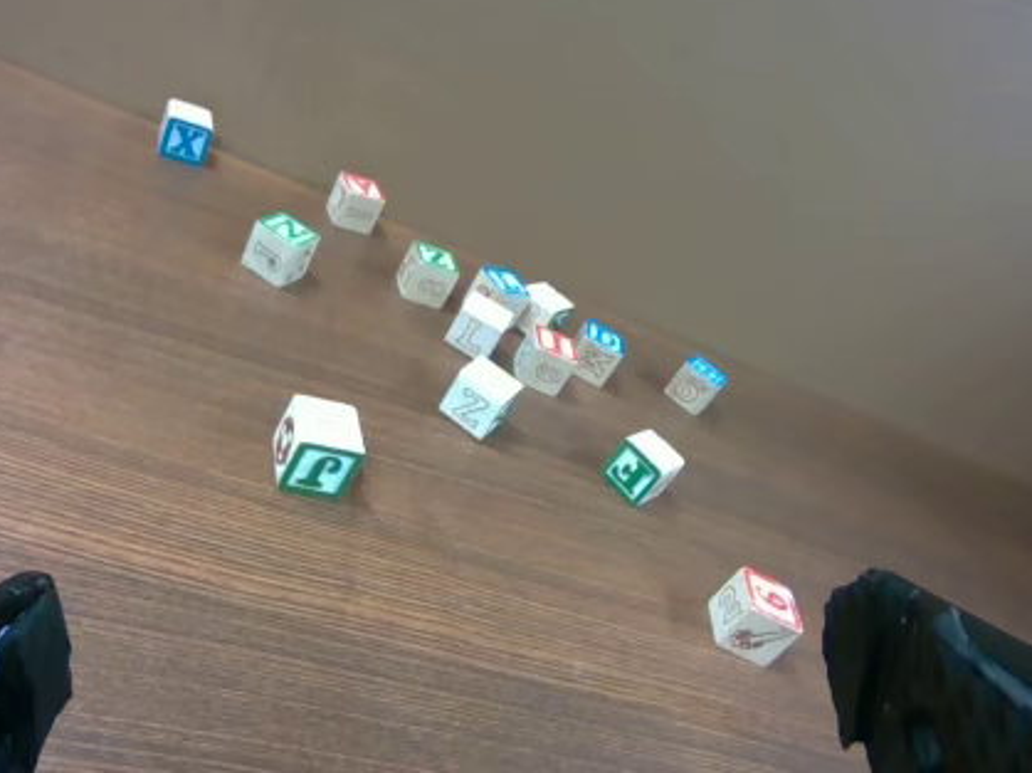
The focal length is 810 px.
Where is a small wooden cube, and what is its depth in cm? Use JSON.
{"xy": [759, 626], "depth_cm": 38.4}
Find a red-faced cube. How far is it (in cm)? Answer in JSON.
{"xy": [544, 356], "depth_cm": 50.5}
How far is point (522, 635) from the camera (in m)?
0.335
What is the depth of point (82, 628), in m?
0.250
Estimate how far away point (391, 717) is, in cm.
27.6
